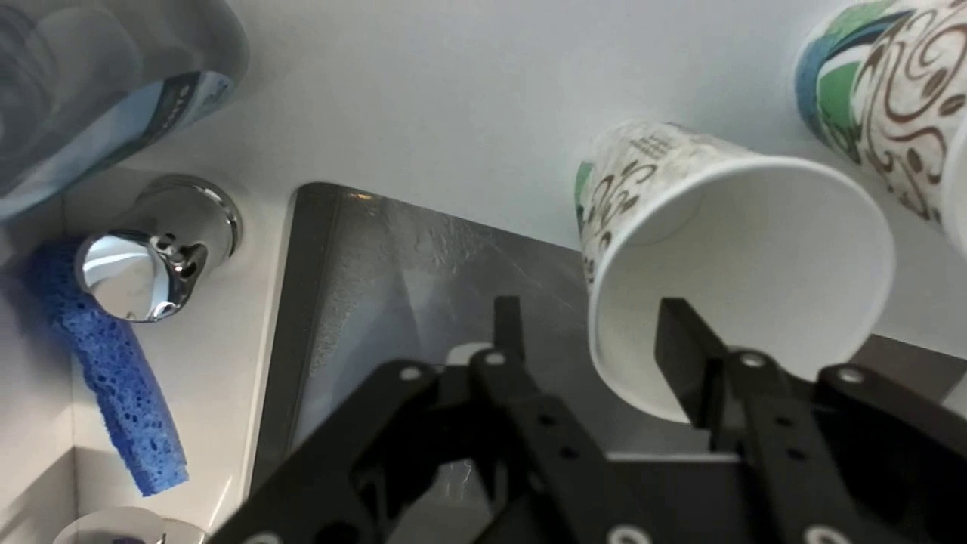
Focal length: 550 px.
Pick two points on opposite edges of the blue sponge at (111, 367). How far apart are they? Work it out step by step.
Real size ≈ 12.5 cm
Edge pixels: (47, 246), (175, 485)
Size in pixels = √((175 - 47)² + (485 - 246)²) = 271 px
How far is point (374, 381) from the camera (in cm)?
11.4
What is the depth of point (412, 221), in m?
0.276
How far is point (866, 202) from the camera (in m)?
0.146
